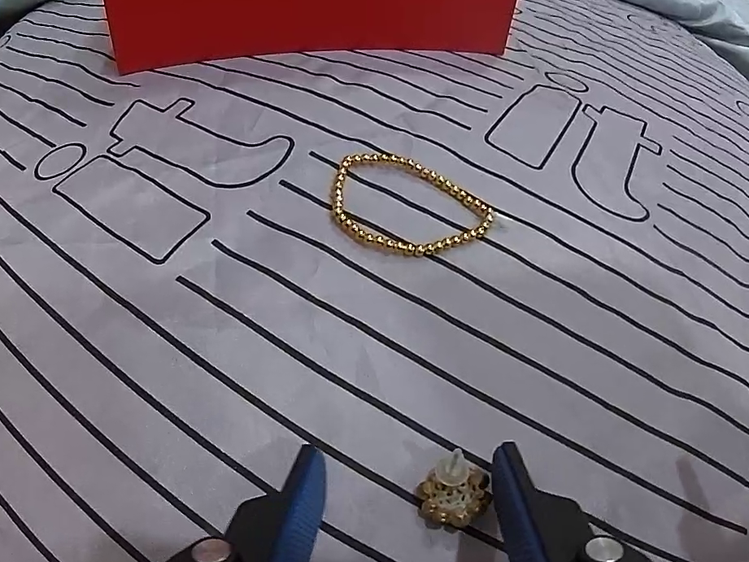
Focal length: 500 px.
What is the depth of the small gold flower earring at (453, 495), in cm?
13.6
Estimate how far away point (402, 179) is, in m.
0.191
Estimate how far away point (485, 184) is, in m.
0.196
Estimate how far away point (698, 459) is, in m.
0.140
